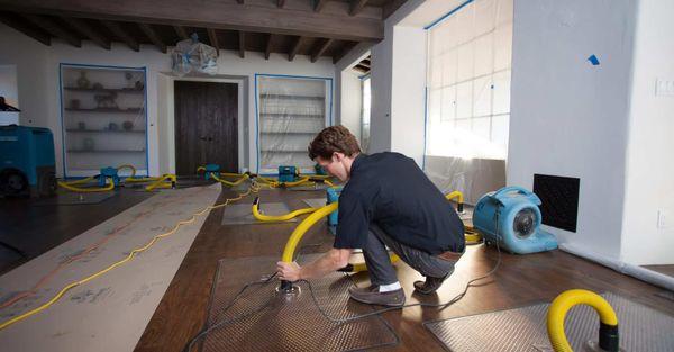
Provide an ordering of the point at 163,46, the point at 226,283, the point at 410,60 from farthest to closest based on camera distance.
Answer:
the point at 163,46
the point at 410,60
the point at 226,283

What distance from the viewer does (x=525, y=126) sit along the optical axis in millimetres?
2838

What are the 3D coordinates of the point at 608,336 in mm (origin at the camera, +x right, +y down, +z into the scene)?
(870, 515, 1158)

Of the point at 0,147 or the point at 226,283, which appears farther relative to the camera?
the point at 0,147

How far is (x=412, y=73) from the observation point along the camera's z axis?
17.7ft

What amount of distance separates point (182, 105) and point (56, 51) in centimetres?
244

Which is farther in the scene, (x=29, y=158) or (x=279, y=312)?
(x=29, y=158)

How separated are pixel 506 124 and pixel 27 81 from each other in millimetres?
7667

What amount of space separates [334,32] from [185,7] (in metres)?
2.14

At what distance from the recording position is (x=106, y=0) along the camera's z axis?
4816 mm

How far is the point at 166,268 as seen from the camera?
2.12m

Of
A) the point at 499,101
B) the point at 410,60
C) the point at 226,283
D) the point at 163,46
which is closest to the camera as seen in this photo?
the point at 226,283

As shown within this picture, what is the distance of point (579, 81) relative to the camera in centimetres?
241

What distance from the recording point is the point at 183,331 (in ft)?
4.68

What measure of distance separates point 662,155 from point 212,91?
26.7ft

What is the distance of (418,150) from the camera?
548cm

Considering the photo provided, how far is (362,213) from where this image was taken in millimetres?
1346

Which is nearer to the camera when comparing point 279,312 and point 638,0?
point 279,312

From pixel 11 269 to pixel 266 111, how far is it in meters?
6.32

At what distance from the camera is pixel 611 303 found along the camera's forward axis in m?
1.69

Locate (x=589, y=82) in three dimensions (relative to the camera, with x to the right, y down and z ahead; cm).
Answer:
(163, -60, 234)

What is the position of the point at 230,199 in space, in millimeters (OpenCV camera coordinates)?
(-1338, 297, 4551)

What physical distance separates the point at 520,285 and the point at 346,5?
4926 millimetres
